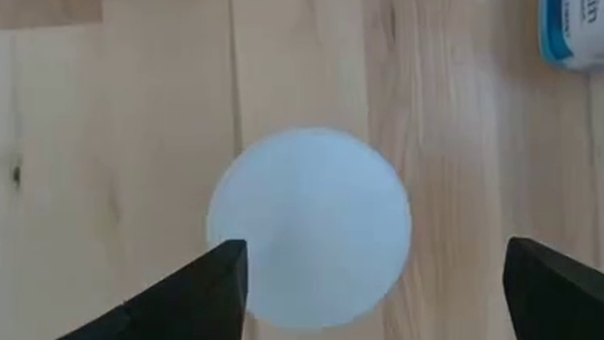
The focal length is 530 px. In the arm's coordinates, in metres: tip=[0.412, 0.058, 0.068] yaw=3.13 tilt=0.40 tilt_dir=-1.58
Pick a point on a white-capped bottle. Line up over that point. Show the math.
White-capped bottle: at (310, 225)
Spot straight below the gripper: (378, 259)
Error right in the picture ≈ -0.015 m
Error up in the picture ≈ 0.007 m
Picture right, in the arm's axes = (cos(yaw), sin(yaw)) = (cos(3.13), sin(3.13)) = (-1.000, 0.012)
Picture up, in the arm's axes = (-sin(yaw), cos(yaw)) = (-0.012, -1.000)
Move = error right × picture right + error up × picture up = -0.015 × (-1.000, 0.012) + 0.007 × (-0.012, -1.000) = (0.015, -0.007) m
New position = tip + move = (0.412, 0.058) + (0.015, -0.007) = (0.427, 0.051) m
Length of the move = √(0.015² + (-0.007)²) = 0.017 m
Already lined up (within 0.02 m)? 0.017 < 0.02, so yes
